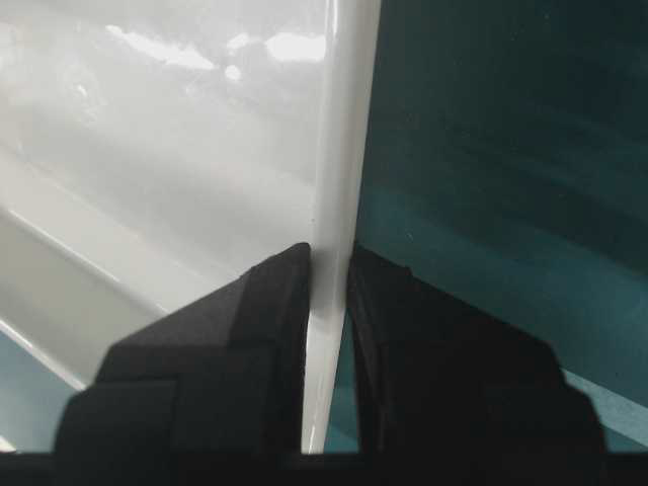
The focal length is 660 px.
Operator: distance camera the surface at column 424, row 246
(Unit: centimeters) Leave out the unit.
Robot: 17.5
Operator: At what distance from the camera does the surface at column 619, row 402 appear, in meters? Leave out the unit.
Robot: 0.165
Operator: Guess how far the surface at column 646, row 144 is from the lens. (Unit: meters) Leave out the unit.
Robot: 0.134
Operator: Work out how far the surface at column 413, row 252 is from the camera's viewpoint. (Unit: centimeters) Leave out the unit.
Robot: 17.7
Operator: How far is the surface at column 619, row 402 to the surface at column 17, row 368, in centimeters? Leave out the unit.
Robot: 34.6
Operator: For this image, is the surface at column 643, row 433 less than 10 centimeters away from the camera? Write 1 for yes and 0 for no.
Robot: 0
